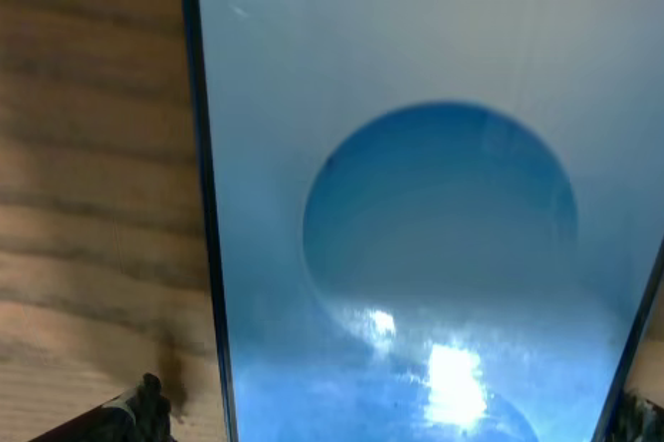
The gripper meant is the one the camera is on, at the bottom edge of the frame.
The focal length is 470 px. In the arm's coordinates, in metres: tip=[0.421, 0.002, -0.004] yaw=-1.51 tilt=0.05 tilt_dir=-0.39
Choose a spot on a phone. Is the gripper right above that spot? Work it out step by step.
Phone: pixel (451, 141)
Going straight down, the gripper lands at: (386, 421)
Offset right in the picture ≈ 0.010 m
Offset up in the picture ≈ 0.058 m
Picture right, in the arm's axes = (cos(yaw), sin(yaw)) = (cos(-1.51), sin(-1.51)) = (0.061, -0.998)
Picture up, in the arm's axes = (-sin(yaw), cos(yaw)) = (0.998, 0.061)
Move = offset right * picture right + offset up * picture up = 0.010 * (0.061, -0.998) + 0.058 * (0.998, 0.061) = (0.058, -0.006) m
New position = tip + move = (0.421, 0.002) + (0.058, -0.006) = (0.479, -0.004) m
Distance to move = sqrt(0.058^2 + (-0.006)^2) = 0.058 m
Lined up (within 0.02 m)? 0.058 >= 0.02, so no
